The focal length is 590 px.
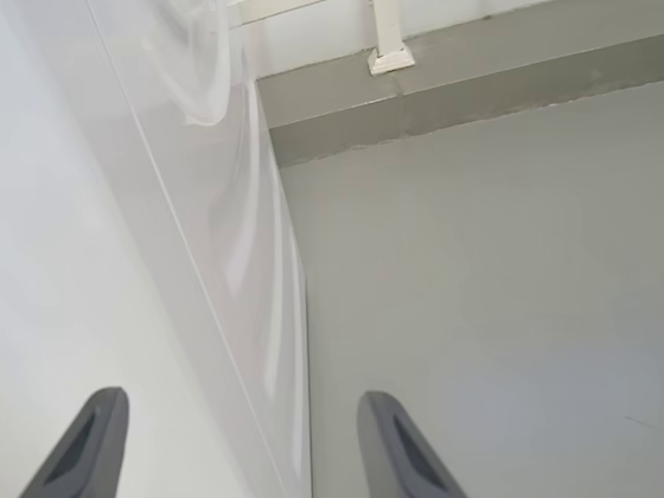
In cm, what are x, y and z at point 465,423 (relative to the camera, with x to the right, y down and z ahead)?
(10.4, 13.8, 47.0)

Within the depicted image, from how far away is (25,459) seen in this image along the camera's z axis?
0.237 m

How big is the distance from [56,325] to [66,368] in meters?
0.022

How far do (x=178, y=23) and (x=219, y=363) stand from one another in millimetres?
157

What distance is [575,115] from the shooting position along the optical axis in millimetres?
762

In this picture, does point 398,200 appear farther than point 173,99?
Yes

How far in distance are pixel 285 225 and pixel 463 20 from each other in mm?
480

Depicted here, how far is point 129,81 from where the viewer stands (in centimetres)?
19.4

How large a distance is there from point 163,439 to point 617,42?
73.2 centimetres

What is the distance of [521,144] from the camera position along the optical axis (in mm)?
740

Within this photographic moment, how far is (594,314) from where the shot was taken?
0.531 metres

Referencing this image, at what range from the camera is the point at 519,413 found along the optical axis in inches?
18.43

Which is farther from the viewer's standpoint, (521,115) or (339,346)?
(521,115)

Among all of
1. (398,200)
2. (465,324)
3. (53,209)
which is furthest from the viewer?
(398,200)

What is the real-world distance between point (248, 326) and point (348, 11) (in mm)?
606

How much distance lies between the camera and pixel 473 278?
0.591 m

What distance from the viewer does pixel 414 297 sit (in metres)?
0.586

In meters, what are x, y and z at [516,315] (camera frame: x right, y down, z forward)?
(0.160, 0.061, 0.545)

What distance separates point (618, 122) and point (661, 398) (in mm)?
383

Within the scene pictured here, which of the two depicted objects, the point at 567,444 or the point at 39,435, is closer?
the point at 39,435

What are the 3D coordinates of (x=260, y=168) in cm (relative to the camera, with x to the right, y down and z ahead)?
(-5.5, -6.1, 45.2)

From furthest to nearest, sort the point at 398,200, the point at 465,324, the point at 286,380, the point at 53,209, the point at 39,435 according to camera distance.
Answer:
the point at 398,200
the point at 465,324
the point at 286,380
the point at 39,435
the point at 53,209

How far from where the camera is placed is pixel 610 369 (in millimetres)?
487
